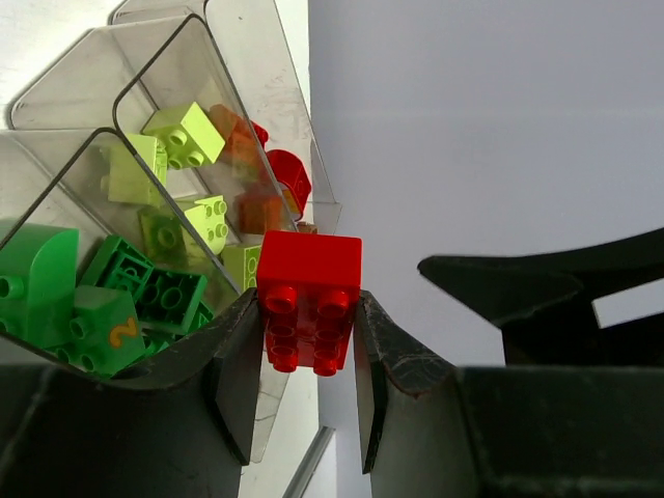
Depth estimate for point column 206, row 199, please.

10.6 in

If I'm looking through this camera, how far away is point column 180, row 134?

8.8 in

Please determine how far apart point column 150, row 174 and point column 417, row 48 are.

16.2 in

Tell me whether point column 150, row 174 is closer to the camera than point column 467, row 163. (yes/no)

yes

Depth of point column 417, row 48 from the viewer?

18.7 in

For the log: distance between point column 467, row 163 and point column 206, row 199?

13.6 in

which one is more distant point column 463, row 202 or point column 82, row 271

point column 463, row 202

